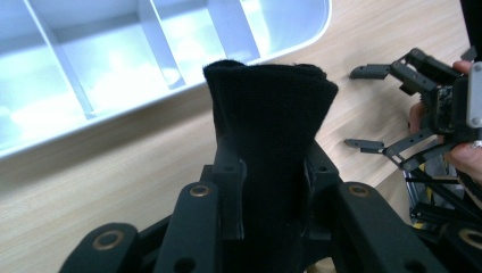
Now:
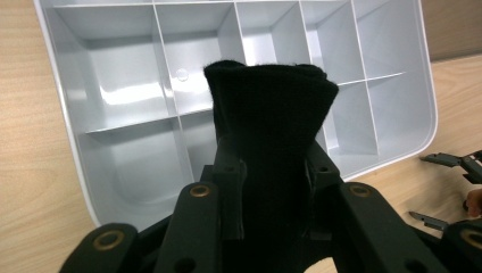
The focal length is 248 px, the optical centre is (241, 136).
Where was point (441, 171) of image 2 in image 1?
[378, 89]
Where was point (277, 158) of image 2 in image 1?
moved
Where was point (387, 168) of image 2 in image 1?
hidden
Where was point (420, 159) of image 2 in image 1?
[349, 78]
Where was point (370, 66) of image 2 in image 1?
out of view
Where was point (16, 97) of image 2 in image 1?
out of view
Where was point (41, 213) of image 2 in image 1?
out of view
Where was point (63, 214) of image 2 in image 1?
out of view
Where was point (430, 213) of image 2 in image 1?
[370, 139]
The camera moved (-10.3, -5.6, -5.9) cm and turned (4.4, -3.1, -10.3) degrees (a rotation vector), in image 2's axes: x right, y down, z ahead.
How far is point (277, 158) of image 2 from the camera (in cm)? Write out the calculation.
Match in image 1: it moved, so can't triangulate
Depth ≈ 8.8 cm
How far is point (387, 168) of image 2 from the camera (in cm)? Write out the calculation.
Match in image 1: hidden, so can't triangulate
Depth ≈ 33.4 cm
